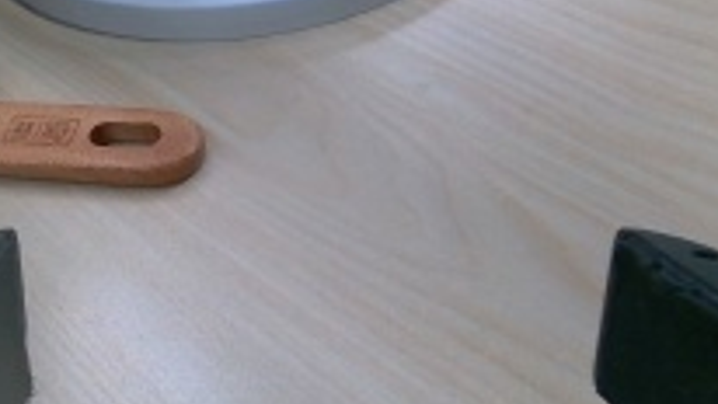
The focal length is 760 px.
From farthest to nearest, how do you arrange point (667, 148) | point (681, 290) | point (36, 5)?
point (36, 5), point (667, 148), point (681, 290)

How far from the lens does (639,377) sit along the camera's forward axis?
9.7cm

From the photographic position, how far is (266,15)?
234mm

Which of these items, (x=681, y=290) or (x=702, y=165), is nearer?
(x=681, y=290)

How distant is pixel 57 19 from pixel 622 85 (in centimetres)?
17.6

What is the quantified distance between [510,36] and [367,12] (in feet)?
0.146

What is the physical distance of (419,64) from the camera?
0.228 m

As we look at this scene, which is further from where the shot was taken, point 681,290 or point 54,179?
point 54,179

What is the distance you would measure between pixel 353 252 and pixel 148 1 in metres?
0.112

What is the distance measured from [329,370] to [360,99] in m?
0.087

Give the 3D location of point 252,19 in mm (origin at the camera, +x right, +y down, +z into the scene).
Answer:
(-33, -57, 234)

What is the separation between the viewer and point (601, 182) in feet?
0.648

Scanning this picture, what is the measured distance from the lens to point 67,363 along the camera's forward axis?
6.30 inches

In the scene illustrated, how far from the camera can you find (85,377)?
0.158 m

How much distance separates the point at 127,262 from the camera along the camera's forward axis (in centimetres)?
17.9

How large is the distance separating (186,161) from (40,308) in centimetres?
5.3

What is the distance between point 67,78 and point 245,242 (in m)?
0.090

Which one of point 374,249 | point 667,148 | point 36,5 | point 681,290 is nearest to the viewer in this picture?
point 681,290

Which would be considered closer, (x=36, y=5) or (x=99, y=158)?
(x=99, y=158)

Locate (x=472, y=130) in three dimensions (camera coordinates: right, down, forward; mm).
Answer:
(29, -19, 210)

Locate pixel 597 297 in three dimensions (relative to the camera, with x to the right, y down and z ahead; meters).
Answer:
(0.051, 0.021, 0.175)

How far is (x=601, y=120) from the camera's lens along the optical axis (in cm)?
21.3

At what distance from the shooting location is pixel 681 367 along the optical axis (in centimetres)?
8.9
